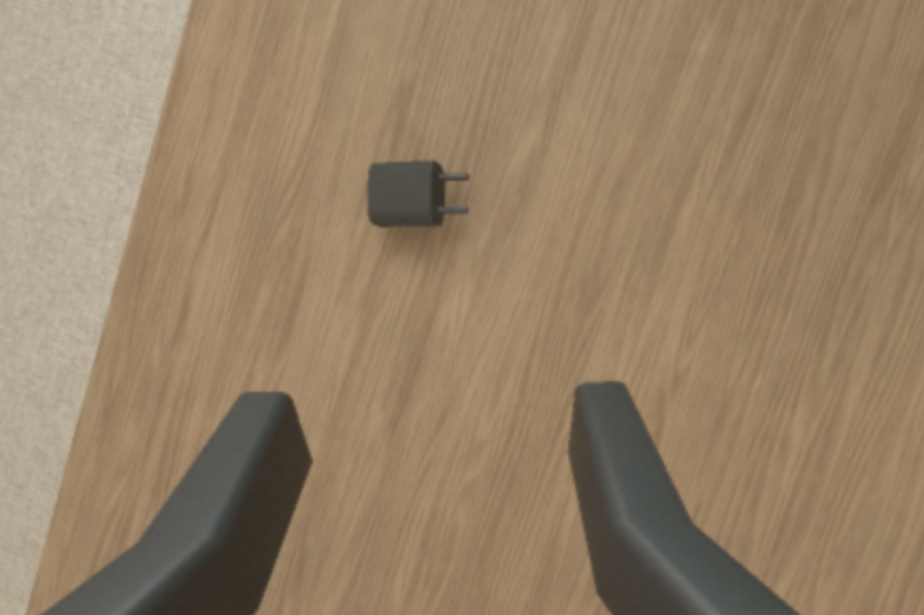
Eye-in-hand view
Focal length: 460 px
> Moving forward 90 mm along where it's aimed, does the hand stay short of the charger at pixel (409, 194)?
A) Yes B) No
A) Yes
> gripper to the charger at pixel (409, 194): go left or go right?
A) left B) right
A) left
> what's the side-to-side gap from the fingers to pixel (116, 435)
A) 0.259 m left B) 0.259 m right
A) 0.259 m left
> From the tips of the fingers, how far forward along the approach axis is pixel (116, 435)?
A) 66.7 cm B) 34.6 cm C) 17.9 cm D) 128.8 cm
C) 17.9 cm
